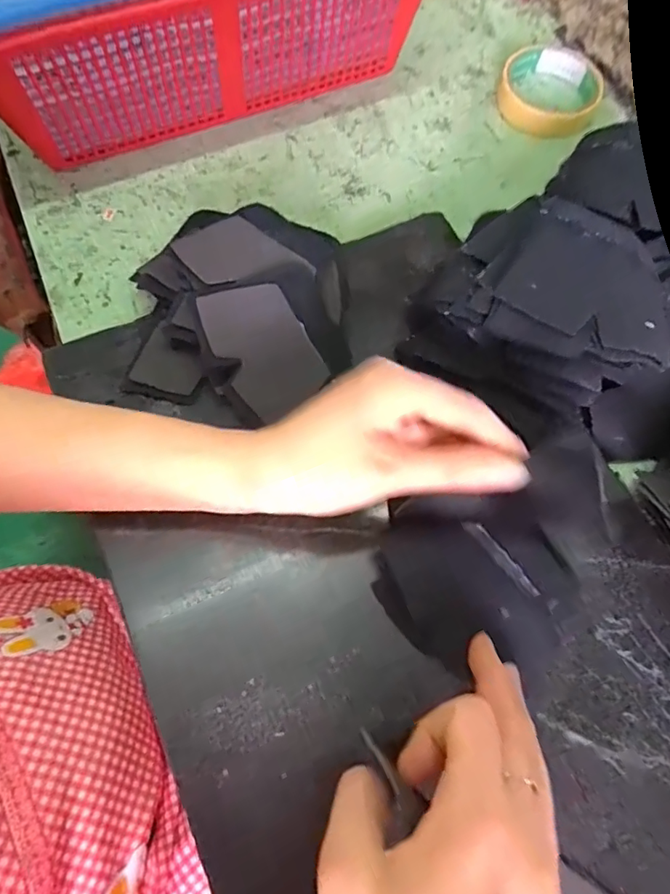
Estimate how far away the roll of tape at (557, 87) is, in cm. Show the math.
Opposite edges: (496, 92), (604, 92)
Physical size ≈ 9.6 cm
Apparent size = 604 − 496 = 108 px
Focal length ≈ 510 px
Distance = focal length × physical size ÷ apparent size = 510 × 9.6 ÷ 108 = 45.3 cm
